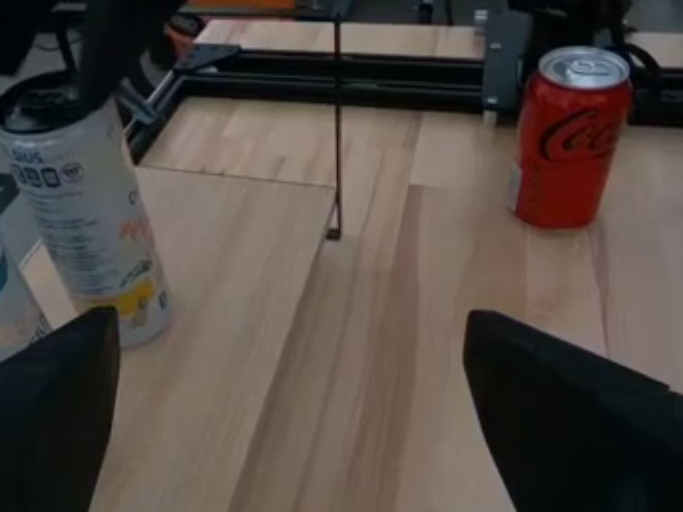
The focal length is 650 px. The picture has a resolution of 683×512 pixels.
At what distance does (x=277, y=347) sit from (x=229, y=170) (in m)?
0.25

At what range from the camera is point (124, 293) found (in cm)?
33.3

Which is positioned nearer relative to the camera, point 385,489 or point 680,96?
point 385,489

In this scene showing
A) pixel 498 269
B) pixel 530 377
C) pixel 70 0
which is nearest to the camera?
pixel 530 377

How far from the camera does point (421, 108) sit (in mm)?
639

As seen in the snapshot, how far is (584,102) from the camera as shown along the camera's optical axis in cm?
42.7

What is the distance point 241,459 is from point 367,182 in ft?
0.97

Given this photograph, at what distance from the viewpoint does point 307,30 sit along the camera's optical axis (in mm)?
761

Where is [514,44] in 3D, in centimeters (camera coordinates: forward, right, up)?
(66.6, 17.1, 21.2)

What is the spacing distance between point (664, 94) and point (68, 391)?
0.63 m

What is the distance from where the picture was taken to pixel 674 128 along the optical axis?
23.78 inches

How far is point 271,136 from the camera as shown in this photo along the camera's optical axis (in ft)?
2.01

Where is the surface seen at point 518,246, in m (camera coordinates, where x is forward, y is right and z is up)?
(0.499, 0.128, 0.008)

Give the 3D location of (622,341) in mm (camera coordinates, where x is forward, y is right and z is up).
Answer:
(436, 175, -54)

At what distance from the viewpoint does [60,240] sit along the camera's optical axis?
29.4cm

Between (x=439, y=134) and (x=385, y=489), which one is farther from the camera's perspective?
(x=439, y=134)

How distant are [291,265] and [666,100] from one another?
1.265 feet

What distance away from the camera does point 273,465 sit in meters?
0.37

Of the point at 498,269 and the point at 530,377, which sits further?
the point at 498,269

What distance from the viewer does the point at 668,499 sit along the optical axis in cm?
7.1

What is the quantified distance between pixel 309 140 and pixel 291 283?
9.23 inches

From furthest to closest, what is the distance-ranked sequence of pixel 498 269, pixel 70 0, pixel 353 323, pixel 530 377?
pixel 498 269
pixel 353 323
pixel 70 0
pixel 530 377

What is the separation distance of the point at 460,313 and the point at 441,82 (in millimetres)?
296
